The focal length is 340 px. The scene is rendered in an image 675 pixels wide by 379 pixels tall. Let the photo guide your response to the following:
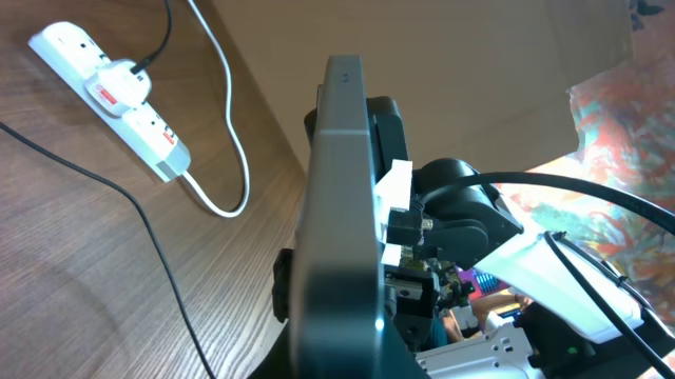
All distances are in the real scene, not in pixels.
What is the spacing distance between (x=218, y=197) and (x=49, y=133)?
24.1 cm

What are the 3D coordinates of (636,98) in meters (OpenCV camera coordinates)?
(1.780, -0.551, 2.017)

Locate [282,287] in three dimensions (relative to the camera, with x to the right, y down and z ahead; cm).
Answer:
(-3.3, 5.8, 20.3)

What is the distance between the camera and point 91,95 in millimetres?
366

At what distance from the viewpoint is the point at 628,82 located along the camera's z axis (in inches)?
78.59

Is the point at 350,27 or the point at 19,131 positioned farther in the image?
the point at 350,27

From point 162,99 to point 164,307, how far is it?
305 mm

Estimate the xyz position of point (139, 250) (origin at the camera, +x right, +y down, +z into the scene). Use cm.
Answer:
(-22.4, 6.7, 38.3)

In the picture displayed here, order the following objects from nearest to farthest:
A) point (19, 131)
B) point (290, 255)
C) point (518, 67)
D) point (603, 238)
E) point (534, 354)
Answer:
1. point (290, 255)
2. point (19, 131)
3. point (534, 354)
4. point (518, 67)
5. point (603, 238)

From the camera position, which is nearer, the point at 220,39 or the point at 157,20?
the point at 157,20

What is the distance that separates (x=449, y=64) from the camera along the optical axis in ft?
2.525

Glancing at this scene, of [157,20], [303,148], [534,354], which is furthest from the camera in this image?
[303,148]

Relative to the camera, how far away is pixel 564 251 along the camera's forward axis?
294 mm

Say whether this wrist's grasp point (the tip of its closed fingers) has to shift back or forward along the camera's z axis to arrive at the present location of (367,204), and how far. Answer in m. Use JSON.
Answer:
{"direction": "back", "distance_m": 0.024}

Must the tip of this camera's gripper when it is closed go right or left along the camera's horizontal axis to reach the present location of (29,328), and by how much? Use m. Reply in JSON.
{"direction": "left", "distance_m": 0.244}

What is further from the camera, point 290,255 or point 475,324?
point 475,324

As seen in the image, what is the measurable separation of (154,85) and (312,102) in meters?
0.407

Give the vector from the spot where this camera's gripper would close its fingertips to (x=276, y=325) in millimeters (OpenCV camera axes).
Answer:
(-12, -4, -21)

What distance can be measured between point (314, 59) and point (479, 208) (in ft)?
2.173

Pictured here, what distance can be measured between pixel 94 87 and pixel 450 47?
26.65 inches

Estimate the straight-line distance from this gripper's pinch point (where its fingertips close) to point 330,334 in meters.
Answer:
0.039

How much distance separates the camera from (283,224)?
711mm

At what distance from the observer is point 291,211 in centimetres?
77.3

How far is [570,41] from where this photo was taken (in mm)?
718

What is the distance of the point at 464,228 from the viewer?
24.3 centimetres

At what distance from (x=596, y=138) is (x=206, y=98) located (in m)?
2.405

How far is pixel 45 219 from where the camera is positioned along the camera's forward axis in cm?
30.6
